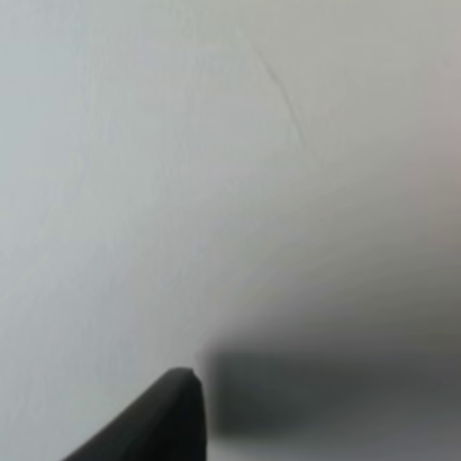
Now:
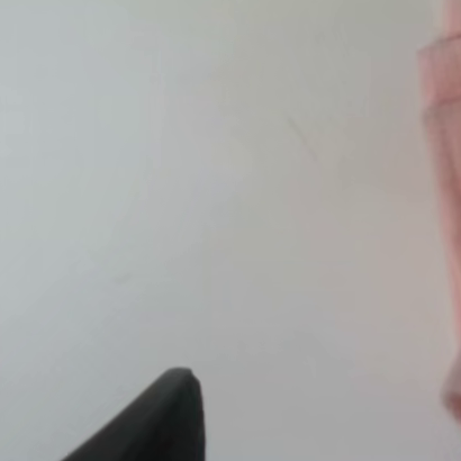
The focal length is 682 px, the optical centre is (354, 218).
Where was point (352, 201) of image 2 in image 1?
[364, 203]
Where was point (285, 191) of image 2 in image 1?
[249, 172]
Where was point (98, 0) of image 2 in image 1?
out of view
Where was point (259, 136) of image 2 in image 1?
[214, 67]
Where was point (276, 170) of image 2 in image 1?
[237, 132]
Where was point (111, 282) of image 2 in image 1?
out of view
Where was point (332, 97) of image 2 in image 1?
[353, 10]
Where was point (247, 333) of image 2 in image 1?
hidden
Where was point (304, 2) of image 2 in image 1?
out of view
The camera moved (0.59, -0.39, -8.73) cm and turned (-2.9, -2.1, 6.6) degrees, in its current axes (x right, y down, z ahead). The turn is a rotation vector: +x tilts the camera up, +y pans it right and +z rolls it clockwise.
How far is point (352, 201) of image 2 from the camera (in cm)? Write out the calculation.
Match in image 1: (364, 203)
Lens distortion: small
Without the rotation = (364, 203) rotated by (2.9, 2.1, -6.6) degrees = (385, 166)
Parallax in y = 166 - 201 = -35 px
Pixels from centre = 166 - 218 = -52 px
Depth = (focal length * move down - pixels from centre * move ahead) / parallax = (682 * (-0.39) - (-52) * (-8.73)) / (-35) = (-265.98 - 453.96) / (-35) = -719.94 / (-35) = 20.6 cm
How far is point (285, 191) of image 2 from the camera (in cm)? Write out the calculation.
Match in image 1: (249, 172)
Lens distortion: small
Without the rotation = (249, 172) rotated by (2.9, 2.1, -6.6) degrees = (267, 149)
Parallax in y = 149 - 191 = -42 px
Pixels from centre = 149 - 218 = -69 px
Depth = (focal length * move down - pixels from centre * move ahead) / parallax = (682 * (-0.39) - (-69) * (-8.73)) / (-42) = (-265.98 - 602.37) / (-42) = -868.35 / (-42) = 20.7 cm
